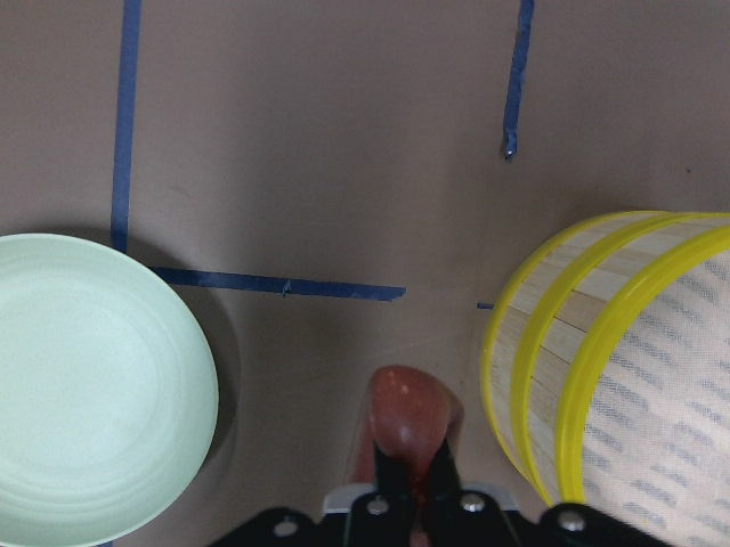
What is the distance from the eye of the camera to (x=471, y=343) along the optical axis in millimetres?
374

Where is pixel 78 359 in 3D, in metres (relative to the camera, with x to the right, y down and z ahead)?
(-0.187, 0.054, 0.340)

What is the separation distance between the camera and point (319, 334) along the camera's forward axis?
14.23 inches

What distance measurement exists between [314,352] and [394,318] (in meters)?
0.06

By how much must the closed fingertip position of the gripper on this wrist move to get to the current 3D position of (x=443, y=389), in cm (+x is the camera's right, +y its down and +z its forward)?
(1.1, -2.2, 0.3)

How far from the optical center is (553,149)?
0.36 m

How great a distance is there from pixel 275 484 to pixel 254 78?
27.6 centimetres

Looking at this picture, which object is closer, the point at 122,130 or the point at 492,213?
the point at 122,130

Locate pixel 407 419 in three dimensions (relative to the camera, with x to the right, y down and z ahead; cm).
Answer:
(1.1, 4.0, 14.7)

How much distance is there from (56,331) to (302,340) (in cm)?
15.6

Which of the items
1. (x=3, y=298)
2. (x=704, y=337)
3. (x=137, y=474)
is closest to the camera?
(x=704, y=337)

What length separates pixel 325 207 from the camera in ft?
1.15

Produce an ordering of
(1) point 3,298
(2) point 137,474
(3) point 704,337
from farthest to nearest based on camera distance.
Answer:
(2) point 137,474 > (1) point 3,298 > (3) point 704,337

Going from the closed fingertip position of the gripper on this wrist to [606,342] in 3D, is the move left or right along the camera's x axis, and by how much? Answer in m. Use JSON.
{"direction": "right", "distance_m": 0.100}

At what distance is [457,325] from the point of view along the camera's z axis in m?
0.37

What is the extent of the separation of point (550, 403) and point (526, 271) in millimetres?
108

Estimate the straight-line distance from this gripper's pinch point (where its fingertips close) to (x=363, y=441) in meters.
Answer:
0.02

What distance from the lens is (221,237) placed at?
0.34 metres

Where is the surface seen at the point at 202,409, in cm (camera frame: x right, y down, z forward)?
(-10.6, 8.6, 33.7)

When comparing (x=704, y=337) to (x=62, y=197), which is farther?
(x=62, y=197)

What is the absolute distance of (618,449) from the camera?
30.0 centimetres

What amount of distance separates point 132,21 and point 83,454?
27.8 centimetres

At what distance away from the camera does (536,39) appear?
0.35 metres

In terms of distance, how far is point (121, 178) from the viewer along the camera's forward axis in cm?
33.3

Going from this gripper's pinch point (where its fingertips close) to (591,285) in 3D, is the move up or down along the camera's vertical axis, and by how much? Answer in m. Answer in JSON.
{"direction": "up", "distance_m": 0.052}

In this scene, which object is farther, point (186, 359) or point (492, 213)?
point (492, 213)

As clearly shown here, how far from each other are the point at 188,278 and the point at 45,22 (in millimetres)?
175
